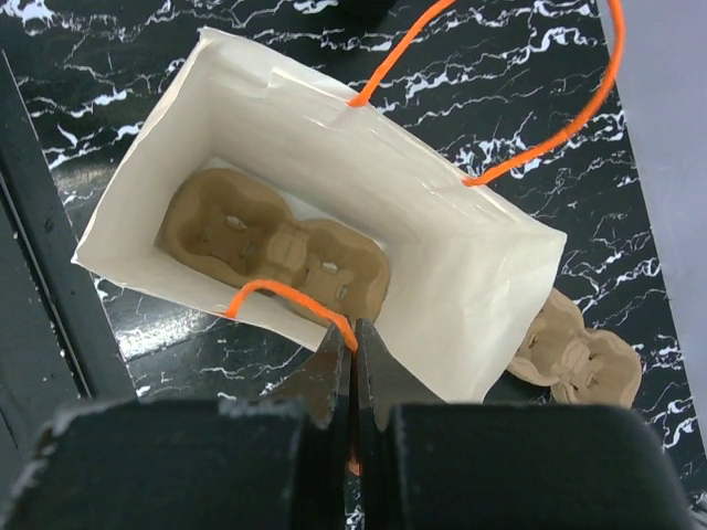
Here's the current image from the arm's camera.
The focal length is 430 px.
Question: From this vantage point, how far off is point (x=429, y=35)? Reply in plain English.
Answer: Around 51.2 cm.

Question: I need the depth offset of point (x=577, y=287) relative to point (x=431, y=440), please. Reply in plain English.
Answer: Around 55.4 cm deeper.

Question: Determine the distance from point (x=28, y=434) to point (x=473, y=131). Reply in plain English.
Answer: About 56.2 cm, straight-line.

Question: What is the true 3D distance from point (x=577, y=287) to point (x=429, y=35)? Reply in plain English.
Answer: Somewhere around 37.8 cm.

Question: Depth comparison between point (x=547, y=187) and point (x=387, y=309): which is farther? Reply in plain English.
Answer: That's point (x=547, y=187).

Question: Is point (x=28, y=434) less than 20 cm away from where the picture was taken?
Answer: no

